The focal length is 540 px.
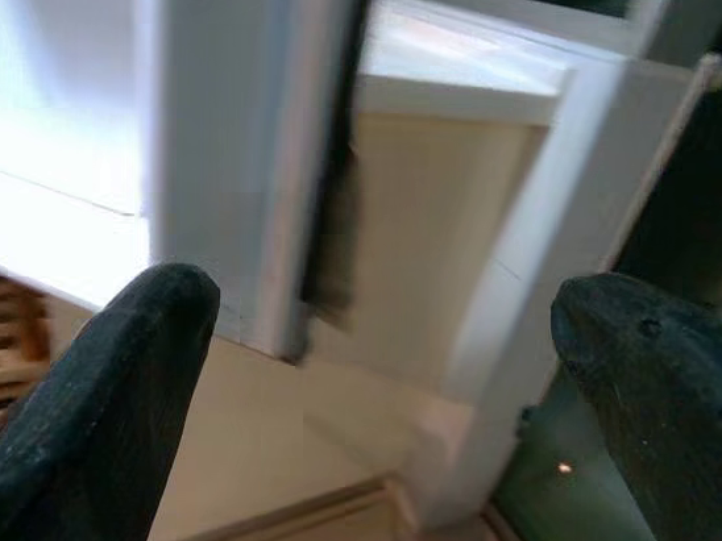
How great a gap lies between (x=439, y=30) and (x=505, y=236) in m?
0.350

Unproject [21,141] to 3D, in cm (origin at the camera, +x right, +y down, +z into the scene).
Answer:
(-19.0, -7.3, 28.7)

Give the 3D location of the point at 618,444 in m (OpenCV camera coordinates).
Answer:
(0.041, 0.027, 0.086)

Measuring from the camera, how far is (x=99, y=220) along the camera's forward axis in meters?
0.281

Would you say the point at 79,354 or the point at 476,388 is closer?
the point at 79,354

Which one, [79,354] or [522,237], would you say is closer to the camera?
[79,354]

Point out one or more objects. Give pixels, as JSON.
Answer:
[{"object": "pale cabinet", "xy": [449, 241]}]

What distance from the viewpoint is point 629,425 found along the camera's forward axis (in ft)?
0.268

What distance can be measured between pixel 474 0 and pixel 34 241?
2.448 ft

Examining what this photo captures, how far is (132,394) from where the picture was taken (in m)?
0.067

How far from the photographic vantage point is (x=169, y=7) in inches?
7.09

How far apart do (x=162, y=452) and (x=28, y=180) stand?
285mm

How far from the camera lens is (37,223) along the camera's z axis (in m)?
0.274

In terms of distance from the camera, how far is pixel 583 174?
621 millimetres

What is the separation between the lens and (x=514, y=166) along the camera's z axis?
66.9 centimetres

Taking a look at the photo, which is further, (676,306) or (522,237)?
(522,237)

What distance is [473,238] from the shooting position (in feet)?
2.336

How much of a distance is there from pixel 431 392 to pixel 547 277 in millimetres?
281
